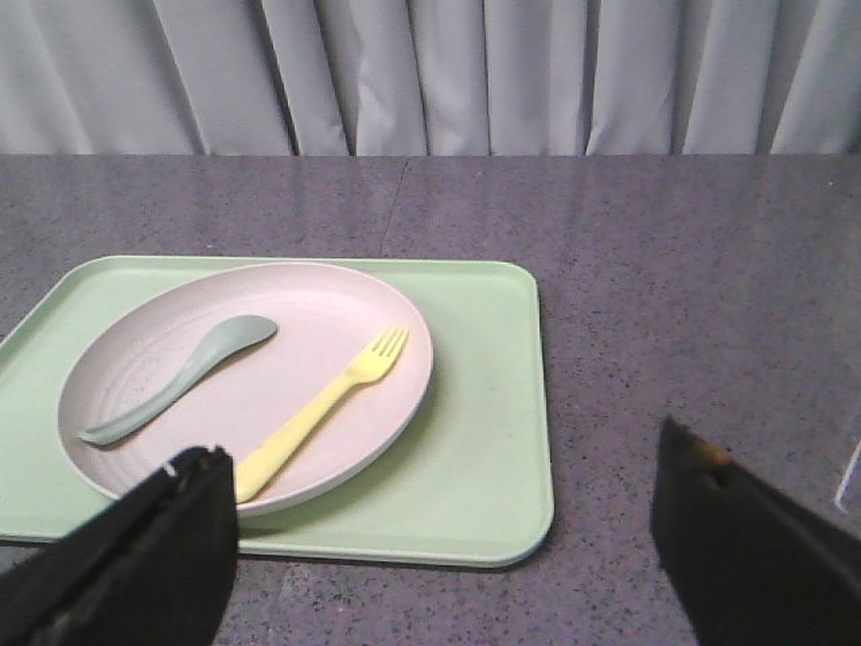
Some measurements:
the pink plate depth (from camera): 49.3 centimeters.
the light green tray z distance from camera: 36.9 centimeters.
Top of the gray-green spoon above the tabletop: 2.2 centimeters.
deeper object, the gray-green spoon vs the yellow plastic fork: The gray-green spoon.
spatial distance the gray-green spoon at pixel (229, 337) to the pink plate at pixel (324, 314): 7.2 centimeters.
